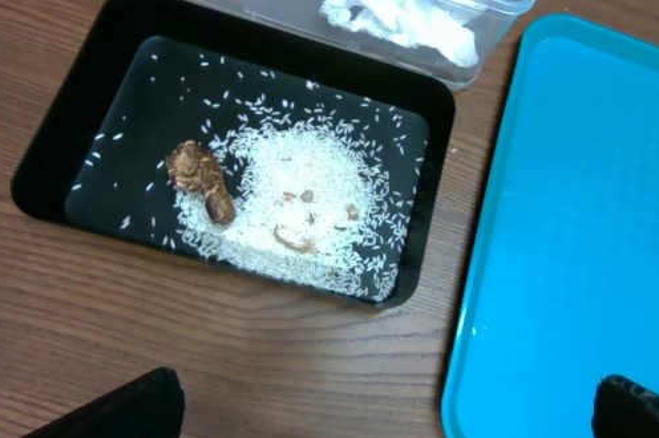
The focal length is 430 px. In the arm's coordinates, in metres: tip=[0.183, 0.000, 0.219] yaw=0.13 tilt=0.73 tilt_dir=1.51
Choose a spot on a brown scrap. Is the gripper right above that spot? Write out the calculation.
Brown scrap: pixel (195, 173)
Going straight down, the gripper lands at: (332, 365)
Error right in the image ≈ -0.102 m
Error up in the image ≈ 0.129 m
Image right, in the arm's axes = (cos(yaw), sin(yaw)) = (cos(0.13), sin(0.13)) = (0.992, 0.130)
Image up, in the arm's axes = (-sin(yaw), cos(yaw)) = (-0.130, 0.992)
Move = error right × image right + error up × image up = -0.102 × (0.992, 0.130) + 0.129 × (-0.130, 0.992) = (-0.118, 0.115) m
New position = tip + move = (0.183, 0.000) + (-0.118, 0.115) = (0.065, 0.115) m
Distance to move = √((-0.118)² + 0.115²) = 0.165 m
Lined up (within 0.02 m)? 0.165 ≥ 0.02, so no
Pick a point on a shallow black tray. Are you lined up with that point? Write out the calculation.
Shallow black tray: pixel (89, 110)
Going straight down, the gripper lands at: (332, 365)
Error right in the image ≈ -0.186 m
Error up in the image ≈ 0.178 m
Image right, in the arm's axes = (cos(yaw), sin(yaw)) = (cos(0.13), sin(0.13)) = (0.992, 0.130)
Image up, in the arm's axes = (-sin(yaw), cos(yaw)) = (-0.130, 0.992)
Move = error right × image right + error up × image up = -0.186 × (0.992, 0.130) + 0.178 × (-0.130, 0.992) = (-0.208, 0.152) m
New position = tip + move = (0.183, 0.000) + (-0.208, 0.152) = (-0.025, 0.152) m
Distance to move = √((-0.208)² + 0.152²) = 0.258 m
Lined up (within 0.02 m)? 0.258 ≥ 0.02, so no
